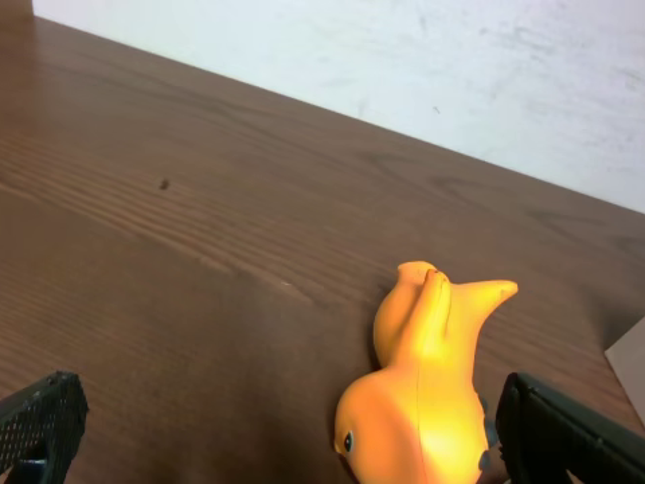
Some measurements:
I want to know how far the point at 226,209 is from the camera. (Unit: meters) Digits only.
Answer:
0.368
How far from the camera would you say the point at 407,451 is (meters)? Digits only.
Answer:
0.187
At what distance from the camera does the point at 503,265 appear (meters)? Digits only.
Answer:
0.411
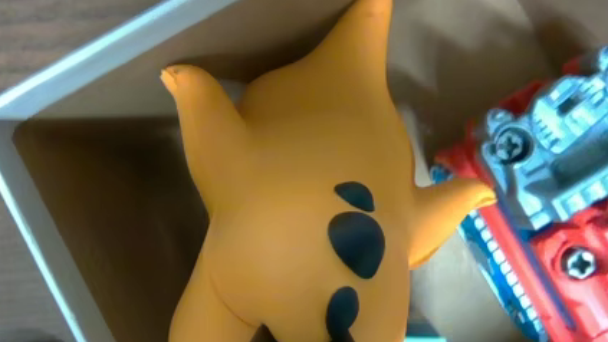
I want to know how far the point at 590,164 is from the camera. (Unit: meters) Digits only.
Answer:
0.147
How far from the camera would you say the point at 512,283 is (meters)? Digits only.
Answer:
0.173
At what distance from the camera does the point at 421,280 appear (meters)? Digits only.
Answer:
0.203
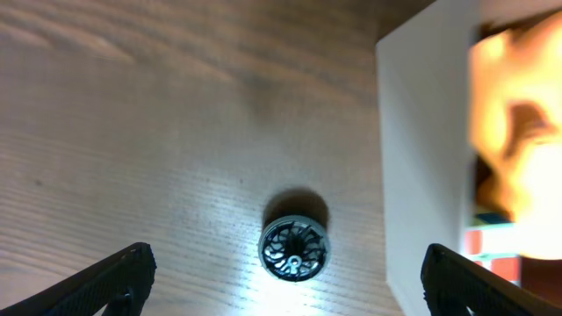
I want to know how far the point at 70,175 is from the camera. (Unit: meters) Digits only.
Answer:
0.218
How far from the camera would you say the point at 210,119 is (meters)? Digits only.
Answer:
0.208
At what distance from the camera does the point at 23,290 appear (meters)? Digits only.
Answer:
0.237
